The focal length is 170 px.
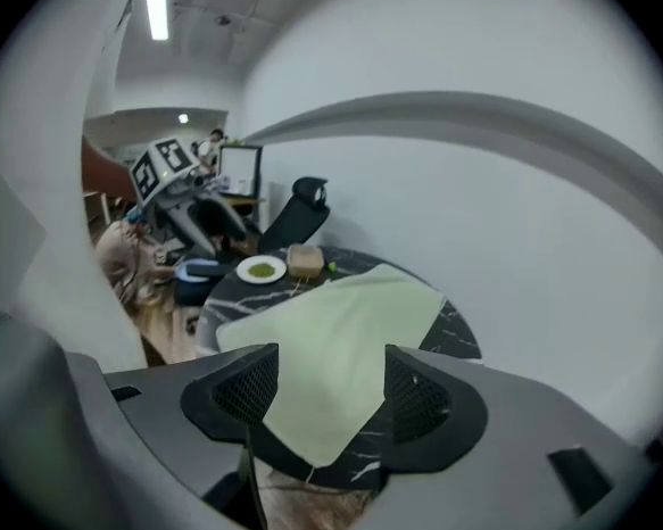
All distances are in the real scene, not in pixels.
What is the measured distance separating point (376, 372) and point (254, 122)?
9.424ft

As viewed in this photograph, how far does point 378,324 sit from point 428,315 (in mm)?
201

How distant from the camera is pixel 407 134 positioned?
687 mm

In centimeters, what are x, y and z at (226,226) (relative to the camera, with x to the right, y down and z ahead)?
(-17.3, -6.3, 25.3)

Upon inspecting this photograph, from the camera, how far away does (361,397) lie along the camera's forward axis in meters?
0.261

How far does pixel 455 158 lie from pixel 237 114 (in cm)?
396.2

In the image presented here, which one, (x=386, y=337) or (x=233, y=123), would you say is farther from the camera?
(x=233, y=123)

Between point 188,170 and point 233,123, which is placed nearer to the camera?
point 188,170

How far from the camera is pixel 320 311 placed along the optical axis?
1.417 feet

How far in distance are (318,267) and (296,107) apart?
4.567 ft

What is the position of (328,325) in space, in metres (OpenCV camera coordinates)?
(-0.008, 0.145, 0.394)

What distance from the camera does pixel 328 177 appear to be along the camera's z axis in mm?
1190

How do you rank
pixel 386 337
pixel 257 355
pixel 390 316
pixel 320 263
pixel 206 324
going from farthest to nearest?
1. pixel 320 263
2. pixel 390 316
3. pixel 386 337
4. pixel 206 324
5. pixel 257 355

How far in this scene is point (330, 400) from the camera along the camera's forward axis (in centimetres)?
24.7

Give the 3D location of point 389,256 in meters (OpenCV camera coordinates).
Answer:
(0.320, -0.047, 0.923)

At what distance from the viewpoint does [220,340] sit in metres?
0.296

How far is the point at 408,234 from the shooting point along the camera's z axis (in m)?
0.812

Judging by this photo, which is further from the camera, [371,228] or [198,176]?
[371,228]

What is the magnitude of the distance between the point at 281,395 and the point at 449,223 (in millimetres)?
818

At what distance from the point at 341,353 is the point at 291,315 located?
0.481ft

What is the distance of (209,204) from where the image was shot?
23.3 centimetres

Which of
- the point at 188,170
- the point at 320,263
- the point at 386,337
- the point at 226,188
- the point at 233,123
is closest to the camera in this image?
the point at 188,170

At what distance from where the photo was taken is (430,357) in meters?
0.067
